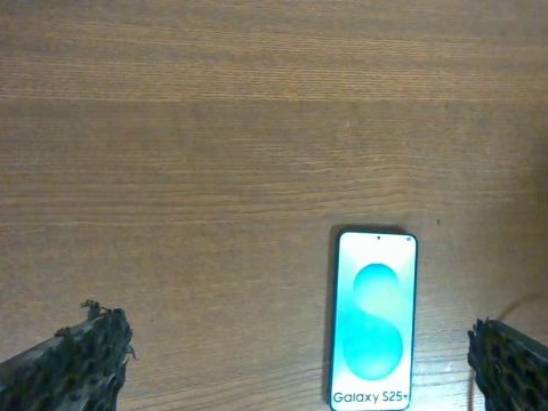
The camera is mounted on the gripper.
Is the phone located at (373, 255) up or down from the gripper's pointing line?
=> down
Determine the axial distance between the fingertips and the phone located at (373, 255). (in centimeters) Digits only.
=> 20.9
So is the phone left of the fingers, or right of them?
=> right
